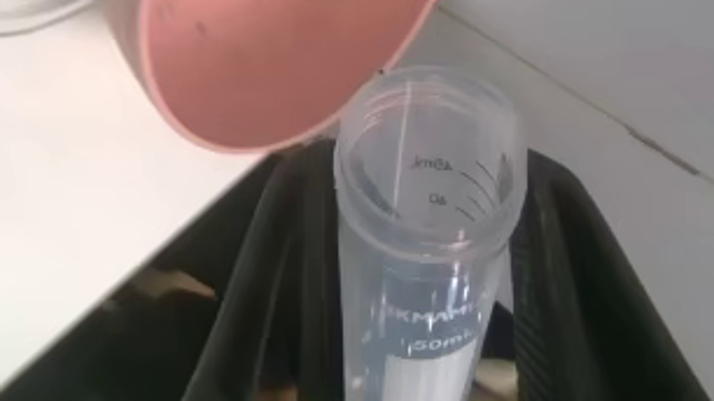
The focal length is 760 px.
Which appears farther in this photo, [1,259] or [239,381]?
[1,259]

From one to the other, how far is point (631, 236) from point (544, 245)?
17.23 inches

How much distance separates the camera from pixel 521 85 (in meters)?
0.48

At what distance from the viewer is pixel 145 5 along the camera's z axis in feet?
0.71

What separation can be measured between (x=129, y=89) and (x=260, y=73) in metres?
0.06

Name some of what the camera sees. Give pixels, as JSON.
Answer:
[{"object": "short clear test tube", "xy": [423, 164]}]

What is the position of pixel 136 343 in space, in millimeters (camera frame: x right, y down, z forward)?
(-280, 182, 961)

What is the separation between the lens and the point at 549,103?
1.562 ft

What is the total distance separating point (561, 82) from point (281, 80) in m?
0.20

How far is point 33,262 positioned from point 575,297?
0.32 m

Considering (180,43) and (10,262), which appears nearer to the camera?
(180,43)

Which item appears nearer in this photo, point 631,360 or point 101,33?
point 631,360

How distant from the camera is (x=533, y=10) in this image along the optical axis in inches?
16.74

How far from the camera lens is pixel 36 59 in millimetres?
289

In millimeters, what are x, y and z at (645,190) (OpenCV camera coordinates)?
(175, -6, 459)

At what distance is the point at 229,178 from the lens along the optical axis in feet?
1.41

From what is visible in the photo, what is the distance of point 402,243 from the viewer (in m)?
0.11

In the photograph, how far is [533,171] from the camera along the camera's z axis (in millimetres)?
115
